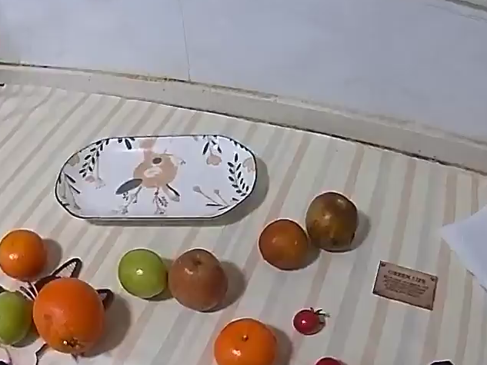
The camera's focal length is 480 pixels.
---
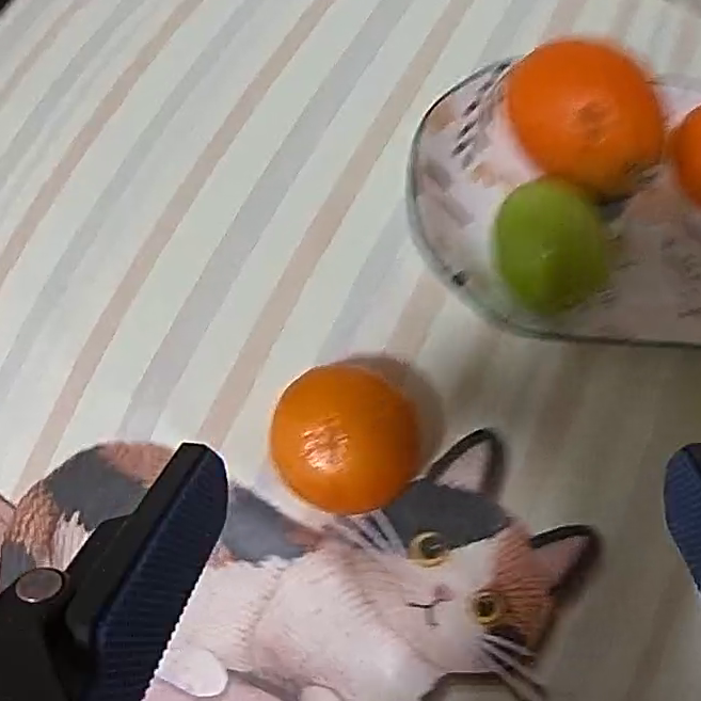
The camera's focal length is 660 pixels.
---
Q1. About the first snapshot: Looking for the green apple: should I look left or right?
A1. Left

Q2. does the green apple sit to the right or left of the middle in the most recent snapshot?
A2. Right

